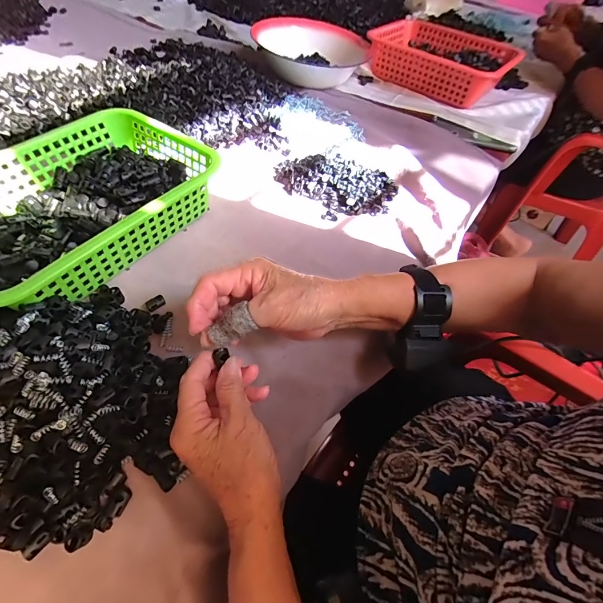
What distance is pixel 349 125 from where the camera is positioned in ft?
2.136

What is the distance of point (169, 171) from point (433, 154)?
459mm

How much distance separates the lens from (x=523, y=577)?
0.186 meters

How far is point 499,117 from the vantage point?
75.3cm

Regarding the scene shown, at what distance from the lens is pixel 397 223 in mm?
485

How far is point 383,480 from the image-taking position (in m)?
0.310

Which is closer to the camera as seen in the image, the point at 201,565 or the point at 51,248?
the point at 201,565

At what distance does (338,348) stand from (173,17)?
1.287 metres

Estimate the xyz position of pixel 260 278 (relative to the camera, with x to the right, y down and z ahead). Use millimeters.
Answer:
(-34, -19, 278)

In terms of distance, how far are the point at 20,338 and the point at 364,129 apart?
2.052 feet

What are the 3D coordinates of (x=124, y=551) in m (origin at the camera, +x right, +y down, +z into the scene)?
(-0.130, 0.184, 0.247)

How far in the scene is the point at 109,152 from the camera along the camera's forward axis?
482 millimetres

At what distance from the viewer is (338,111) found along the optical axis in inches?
27.19

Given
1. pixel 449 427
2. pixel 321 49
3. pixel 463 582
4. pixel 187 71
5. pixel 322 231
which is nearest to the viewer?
pixel 463 582

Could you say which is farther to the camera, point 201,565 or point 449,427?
point 449,427

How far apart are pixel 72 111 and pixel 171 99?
17.1cm

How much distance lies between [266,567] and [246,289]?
7.50 inches

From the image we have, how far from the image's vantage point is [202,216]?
0.465m

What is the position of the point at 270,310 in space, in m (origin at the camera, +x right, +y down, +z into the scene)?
(-0.024, 0.007, 0.260)

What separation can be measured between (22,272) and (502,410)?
49.3cm

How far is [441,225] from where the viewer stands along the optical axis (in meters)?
0.491

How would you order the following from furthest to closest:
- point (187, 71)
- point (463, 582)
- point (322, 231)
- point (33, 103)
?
1. point (187, 71)
2. point (33, 103)
3. point (322, 231)
4. point (463, 582)

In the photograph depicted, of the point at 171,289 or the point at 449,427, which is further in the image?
the point at 171,289
